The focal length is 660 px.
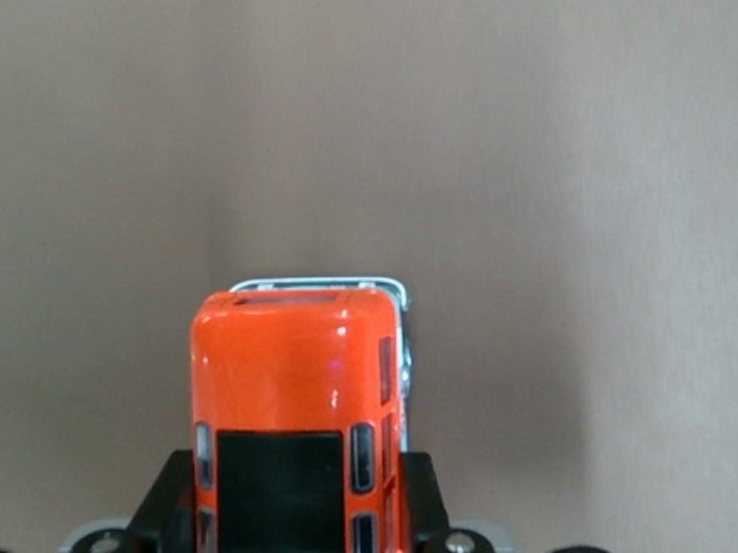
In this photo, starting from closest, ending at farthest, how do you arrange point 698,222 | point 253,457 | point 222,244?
point 253,457, point 698,222, point 222,244

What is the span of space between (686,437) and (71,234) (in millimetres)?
188

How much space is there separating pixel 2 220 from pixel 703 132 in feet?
0.70

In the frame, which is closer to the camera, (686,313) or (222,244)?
(686,313)

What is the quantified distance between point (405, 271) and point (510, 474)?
61 millimetres

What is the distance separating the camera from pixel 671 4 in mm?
167

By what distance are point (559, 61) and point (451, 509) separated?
0.409 feet

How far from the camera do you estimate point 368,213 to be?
0.19m

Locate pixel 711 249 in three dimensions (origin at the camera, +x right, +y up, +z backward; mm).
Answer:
(86, 7, -167)

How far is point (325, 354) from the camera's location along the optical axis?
132mm

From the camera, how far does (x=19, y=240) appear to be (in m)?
0.21

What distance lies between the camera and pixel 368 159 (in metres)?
0.19

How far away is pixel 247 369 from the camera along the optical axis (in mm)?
132

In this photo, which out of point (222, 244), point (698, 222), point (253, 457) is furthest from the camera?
point (222, 244)

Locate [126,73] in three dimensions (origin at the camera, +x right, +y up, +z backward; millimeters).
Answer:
(-78, 65, -202)

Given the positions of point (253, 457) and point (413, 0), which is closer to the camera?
point (253, 457)

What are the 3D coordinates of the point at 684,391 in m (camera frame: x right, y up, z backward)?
(0.079, -0.029, -0.170)

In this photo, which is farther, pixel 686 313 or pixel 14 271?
pixel 14 271

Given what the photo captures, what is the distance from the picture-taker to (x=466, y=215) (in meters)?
0.18

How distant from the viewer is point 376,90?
185 millimetres

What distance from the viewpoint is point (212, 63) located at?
19.6 centimetres
